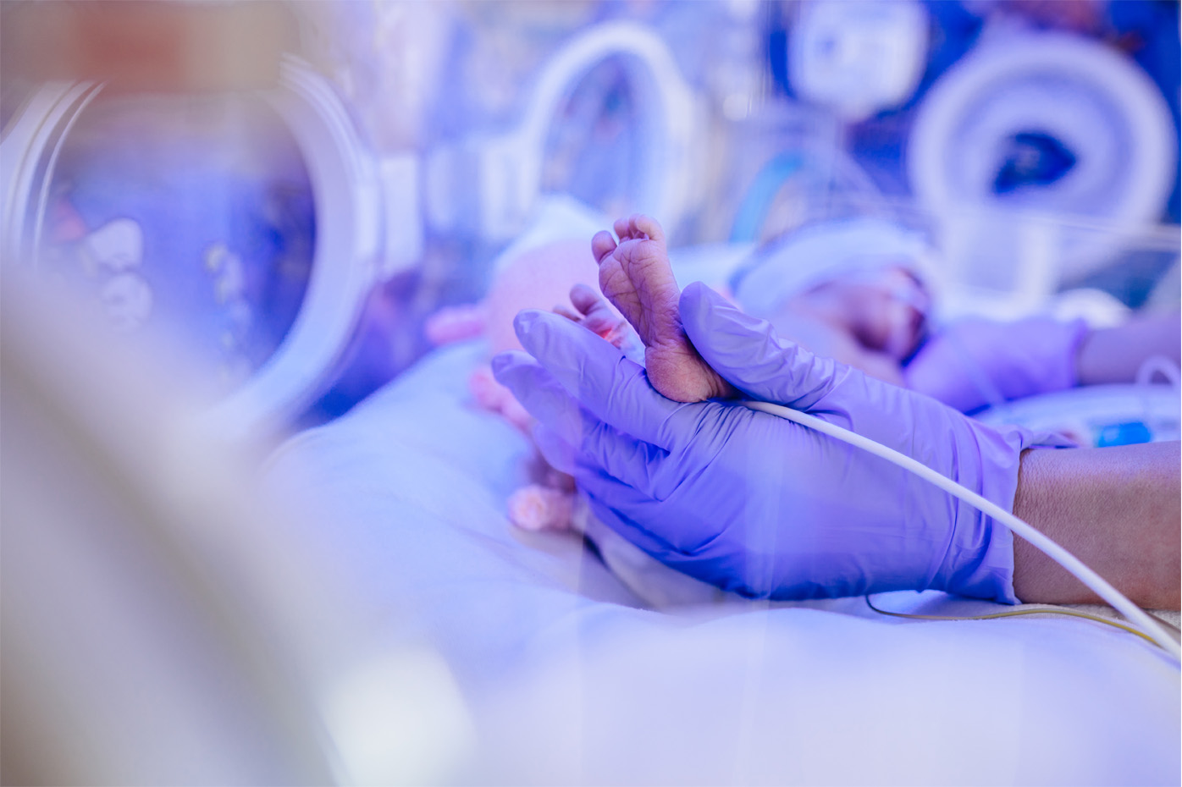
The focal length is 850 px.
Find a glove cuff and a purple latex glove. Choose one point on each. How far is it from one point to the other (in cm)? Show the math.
Glove cuff: pixel (980, 531), depth: about 29.6 cm
Purple latex glove: pixel (767, 465), depth: about 28.7 cm
Gap in the image plane: about 8.0 cm
Depth gap = 29.6 - 28.7 = 0.9 cm
Straight-line distance = sqrt(gap in the image plane^2 + depth gap^2) = sqrt(8.0^2 + 0.9^2) = 8.1 cm
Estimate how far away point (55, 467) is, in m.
0.21
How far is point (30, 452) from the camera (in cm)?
21.1
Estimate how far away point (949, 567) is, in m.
0.30
